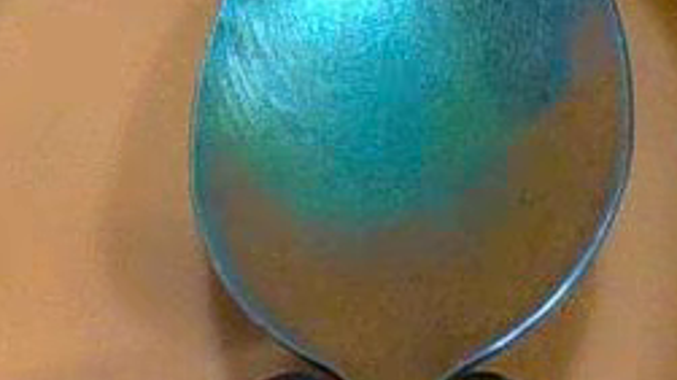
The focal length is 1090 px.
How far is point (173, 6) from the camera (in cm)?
12.5
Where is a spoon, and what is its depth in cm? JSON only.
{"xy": [414, 130], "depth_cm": 10.9}
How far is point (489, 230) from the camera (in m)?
0.11
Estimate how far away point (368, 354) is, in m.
0.11
